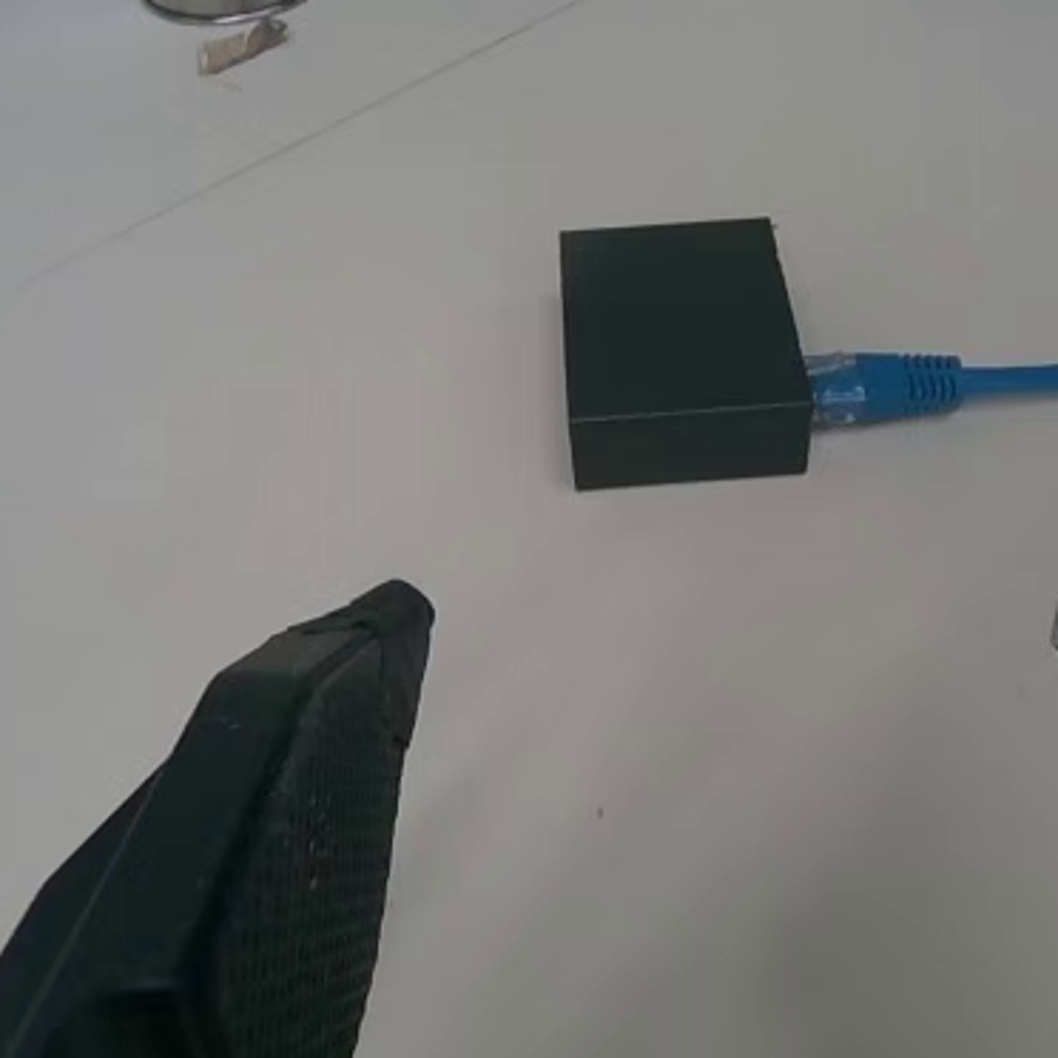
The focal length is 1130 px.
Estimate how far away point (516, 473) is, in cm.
22.8
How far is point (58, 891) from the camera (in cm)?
6.3
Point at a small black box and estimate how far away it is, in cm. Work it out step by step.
Pixel: (686, 376)
Edges: (567, 361), (797, 344)
Span in the image = sqrt((797 - 567)^2 + (361 - 344)^2) = 231 px
Actual span ≈ 4.4 cm
Depth = focal length * actual span / span in the image = 1130 * 4.4 / 231 = 21.5 cm
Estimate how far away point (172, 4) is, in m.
0.358
